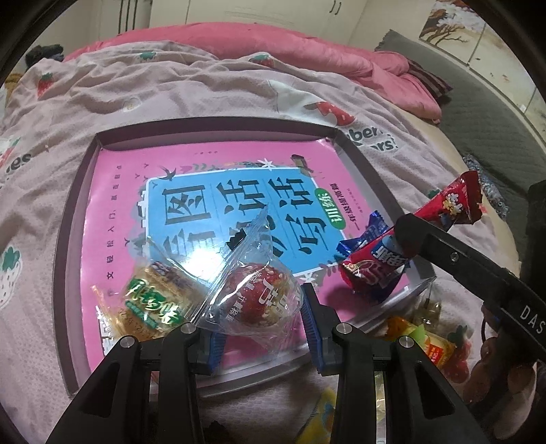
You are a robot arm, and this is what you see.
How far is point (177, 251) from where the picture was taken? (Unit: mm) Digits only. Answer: 140
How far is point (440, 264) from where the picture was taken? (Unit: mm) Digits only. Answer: 83
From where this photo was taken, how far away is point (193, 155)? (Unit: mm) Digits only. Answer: 192
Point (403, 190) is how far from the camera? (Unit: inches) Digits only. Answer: 10.3
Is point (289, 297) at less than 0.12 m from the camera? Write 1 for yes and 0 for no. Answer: 1
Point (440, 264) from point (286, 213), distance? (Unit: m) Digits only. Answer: 0.130
